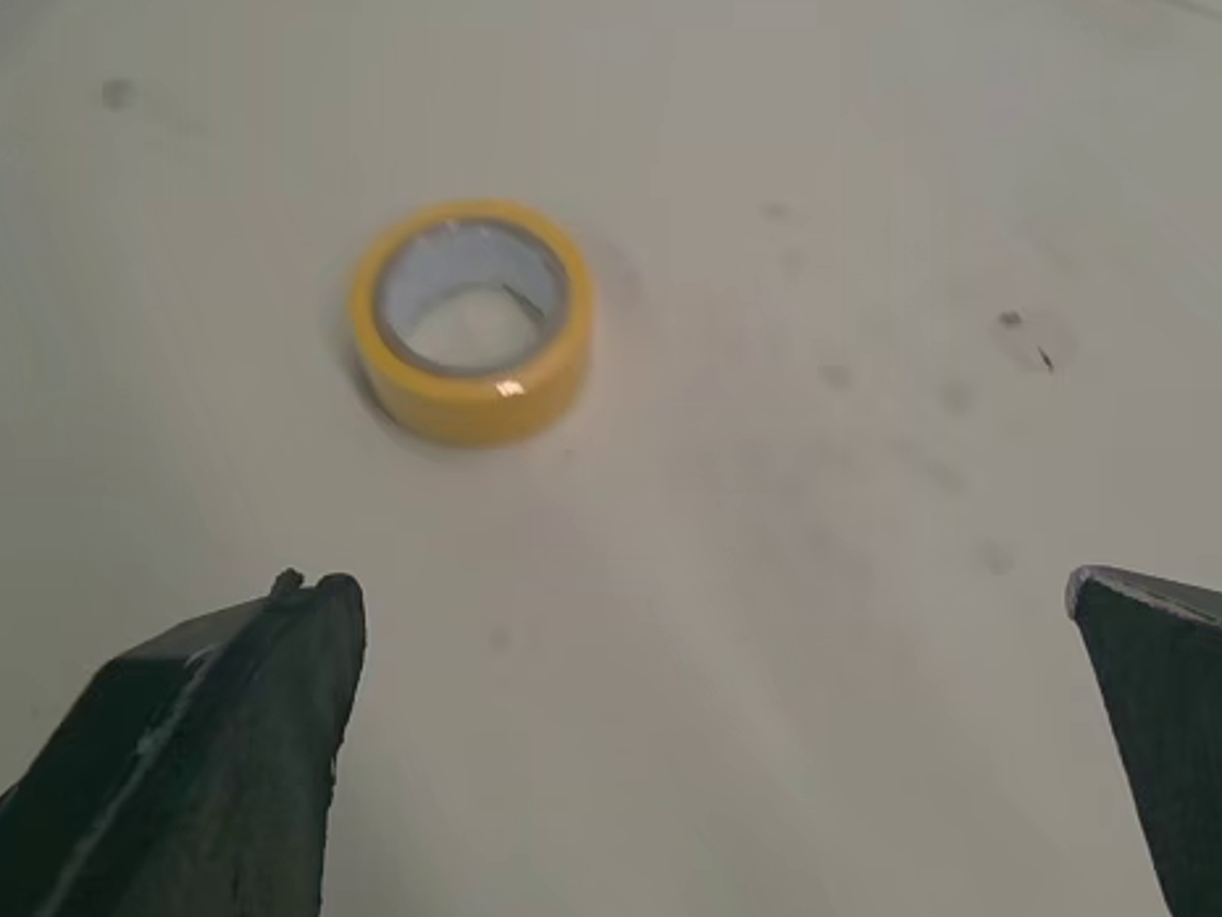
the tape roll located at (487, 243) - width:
4.4 cm.
